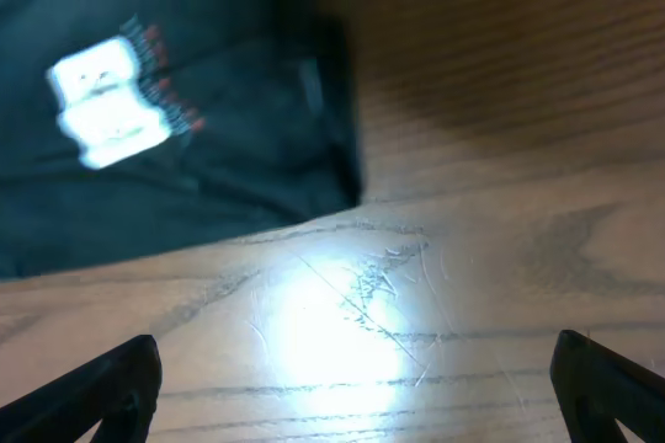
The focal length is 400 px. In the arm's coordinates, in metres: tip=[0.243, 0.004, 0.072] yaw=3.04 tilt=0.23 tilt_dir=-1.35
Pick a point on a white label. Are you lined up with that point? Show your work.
White label: pixel (102, 100)
Spot straight below the gripper: (367, 257)
Offset right in the picture ≈ -0.116 m
Offset up in the picture ≈ 0.069 m
Picture right, in the arm's axes = (cos(yaw), sin(yaw)) = (cos(3.04), sin(3.04)) = (-0.995, 0.101)
Picture up, in the arm's axes = (-sin(yaw), cos(yaw)) = (-0.101, -0.995)
Move = offset right × picture right + offset up × picture up = -0.116 × (-0.995, 0.101) + 0.069 × (-0.101, -0.995) = (0.108, -0.080) m
Target = tip + move = (0.243, 0.004) + (0.108, -0.080) = (0.351, -0.076) m
Distance to move = √(0.108² + (-0.080)²) = 0.134 m
Lined up (within 0.02 m)? 0.134 ≥ 0.02, so no
